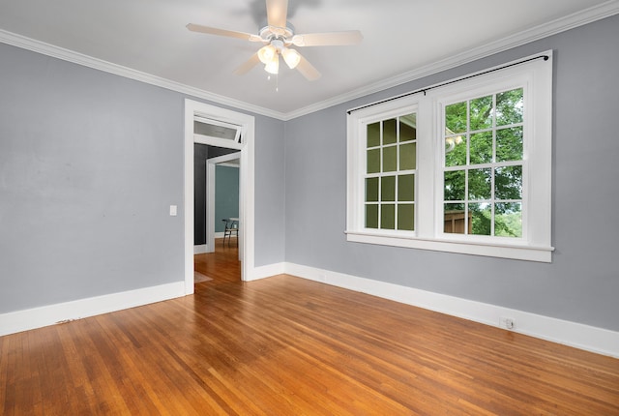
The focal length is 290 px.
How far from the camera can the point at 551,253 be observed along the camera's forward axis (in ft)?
8.64

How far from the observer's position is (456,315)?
10.4 ft

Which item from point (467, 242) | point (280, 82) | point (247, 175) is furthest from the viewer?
point (247, 175)

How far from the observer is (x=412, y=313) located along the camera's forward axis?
327cm

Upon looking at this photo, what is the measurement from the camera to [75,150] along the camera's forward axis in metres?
3.17

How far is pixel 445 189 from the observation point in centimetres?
341

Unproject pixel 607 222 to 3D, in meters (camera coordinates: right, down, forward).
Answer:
(2.46, 0.12, 2.39)

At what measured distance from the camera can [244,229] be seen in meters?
4.77

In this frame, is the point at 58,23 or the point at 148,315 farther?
the point at 148,315

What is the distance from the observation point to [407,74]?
3588mm

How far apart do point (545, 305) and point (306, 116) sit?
400 cm

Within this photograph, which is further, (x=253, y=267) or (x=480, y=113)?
(x=253, y=267)

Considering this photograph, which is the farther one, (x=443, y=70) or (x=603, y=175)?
(x=443, y=70)

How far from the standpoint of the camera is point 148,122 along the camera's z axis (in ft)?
12.1

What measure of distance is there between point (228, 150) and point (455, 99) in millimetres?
5520

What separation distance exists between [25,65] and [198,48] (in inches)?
66.7

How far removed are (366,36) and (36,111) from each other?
3.38 m

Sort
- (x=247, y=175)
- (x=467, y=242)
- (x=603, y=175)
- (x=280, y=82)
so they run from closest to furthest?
(x=603, y=175), (x=467, y=242), (x=280, y=82), (x=247, y=175)

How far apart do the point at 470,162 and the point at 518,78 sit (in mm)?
882

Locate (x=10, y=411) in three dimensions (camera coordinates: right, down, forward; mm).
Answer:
(-1780, 1211, 1728)

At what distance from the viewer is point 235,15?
8.14 feet

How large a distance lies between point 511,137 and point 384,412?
2780mm

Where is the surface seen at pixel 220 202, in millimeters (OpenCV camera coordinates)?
(-3042, -181, 9875)
